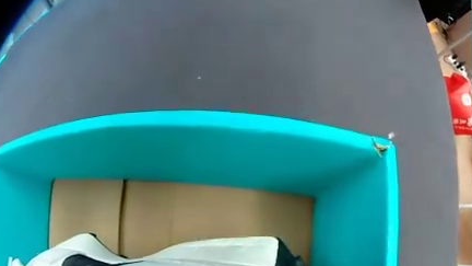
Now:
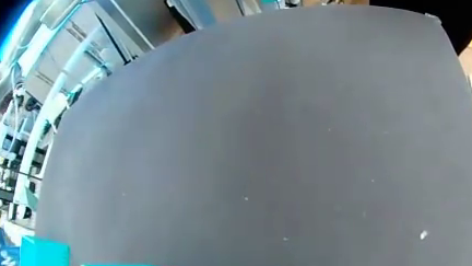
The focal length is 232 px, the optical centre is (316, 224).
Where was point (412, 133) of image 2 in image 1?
[380, 52]
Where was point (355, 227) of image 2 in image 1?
[322, 114]
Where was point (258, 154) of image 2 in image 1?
[220, 40]
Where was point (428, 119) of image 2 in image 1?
[395, 47]
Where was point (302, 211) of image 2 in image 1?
[263, 92]
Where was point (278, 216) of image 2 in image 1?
[234, 94]
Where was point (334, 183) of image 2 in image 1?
[302, 72]
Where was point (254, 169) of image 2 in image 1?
[213, 51]
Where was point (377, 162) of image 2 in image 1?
[346, 64]
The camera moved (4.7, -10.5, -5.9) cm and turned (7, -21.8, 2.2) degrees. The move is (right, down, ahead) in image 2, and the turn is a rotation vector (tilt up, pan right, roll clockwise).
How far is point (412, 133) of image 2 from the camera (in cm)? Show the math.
Same point in image 1: (380, 52)
Lens distortion: too large to triangulate
Depth ≈ 31.6 cm
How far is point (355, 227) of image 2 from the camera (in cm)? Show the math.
Same point in image 1: (322, 114)
Lens distortion: too large to triangulate
Depth ≈ 30.5 cm
